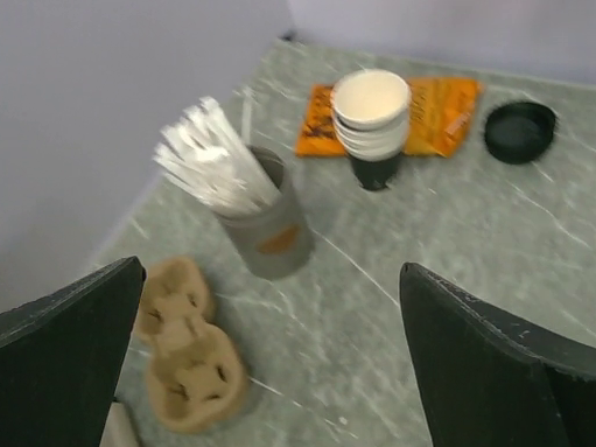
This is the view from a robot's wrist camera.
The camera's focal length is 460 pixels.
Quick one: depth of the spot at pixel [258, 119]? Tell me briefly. 809 mm from the camera.
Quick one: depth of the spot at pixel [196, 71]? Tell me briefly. 776 mm from the camera.
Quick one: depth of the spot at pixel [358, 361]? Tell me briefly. 540 mm from the camera.
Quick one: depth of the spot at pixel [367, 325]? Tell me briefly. 562 mm from the camera.
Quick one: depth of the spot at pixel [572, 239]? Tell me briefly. 567 mm from the camera.
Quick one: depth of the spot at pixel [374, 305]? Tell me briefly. 574 mm from the camera.
